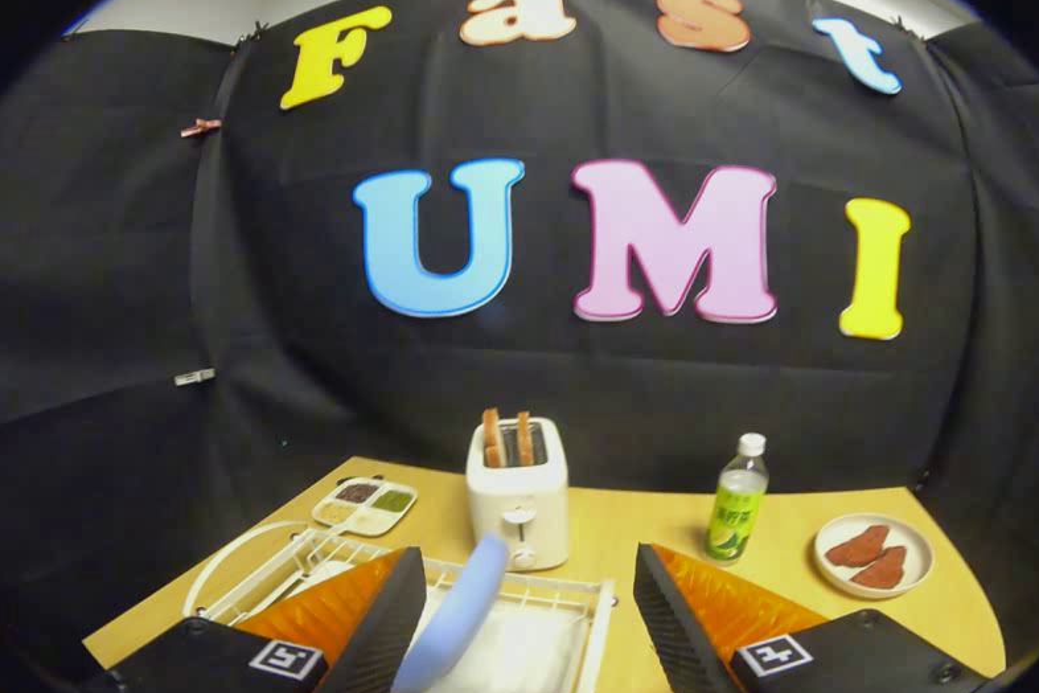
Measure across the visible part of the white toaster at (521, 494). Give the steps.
Real size ≈ 11.1 cm
Edges: (469, 501), (568, 489)
Apparent size = sqrt((568 - 469)^2 + (501 - 489)^2) = 100 px
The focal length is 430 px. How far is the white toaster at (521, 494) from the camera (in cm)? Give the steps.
Depth = focal length * real size / apparent size = 430 * 11.1 / 100 = 47.7 cm
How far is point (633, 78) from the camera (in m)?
0.54
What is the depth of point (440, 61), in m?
0.56
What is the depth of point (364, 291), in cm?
70.3
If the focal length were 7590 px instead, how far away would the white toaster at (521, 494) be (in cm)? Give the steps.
Depth = focal length * real size / apparent size = 7590 * 11.1 / 100 = 842.5 cm
